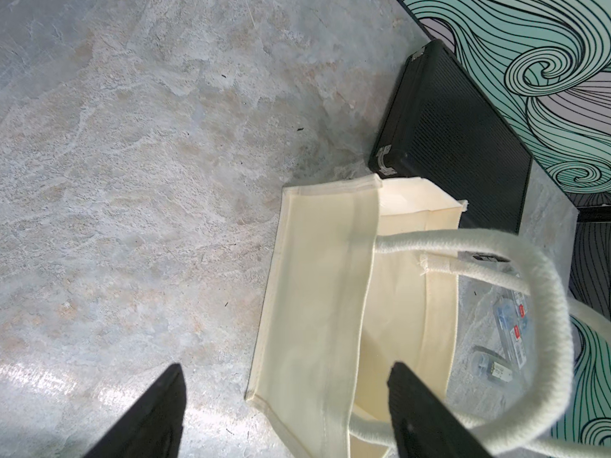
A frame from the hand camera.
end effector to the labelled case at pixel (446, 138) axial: 0.362 m.
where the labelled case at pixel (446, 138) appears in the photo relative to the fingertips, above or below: Above.
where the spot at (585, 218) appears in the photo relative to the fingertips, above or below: Above.
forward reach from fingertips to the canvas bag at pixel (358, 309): 0.102 m.
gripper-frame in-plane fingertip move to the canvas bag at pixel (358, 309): 0.055 m right, 0.076 m down.
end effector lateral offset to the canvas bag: 0.055 m right.
